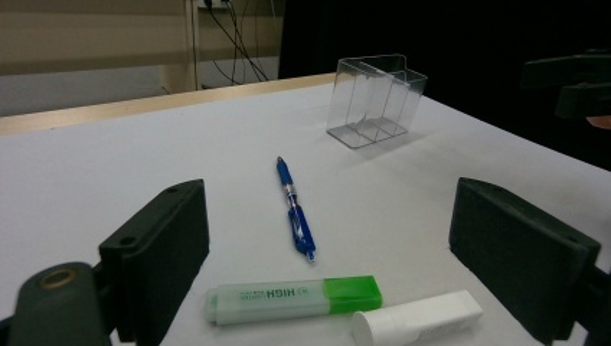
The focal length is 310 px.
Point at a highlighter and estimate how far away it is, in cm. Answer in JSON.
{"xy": [296, 299], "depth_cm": 20.9}
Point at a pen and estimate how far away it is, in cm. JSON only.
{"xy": [294, 211], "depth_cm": 28.9}
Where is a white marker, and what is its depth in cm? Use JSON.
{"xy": [418, 322], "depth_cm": 19.8}
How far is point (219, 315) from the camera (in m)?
0.195
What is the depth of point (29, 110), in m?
1.686
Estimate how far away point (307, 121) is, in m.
0.468
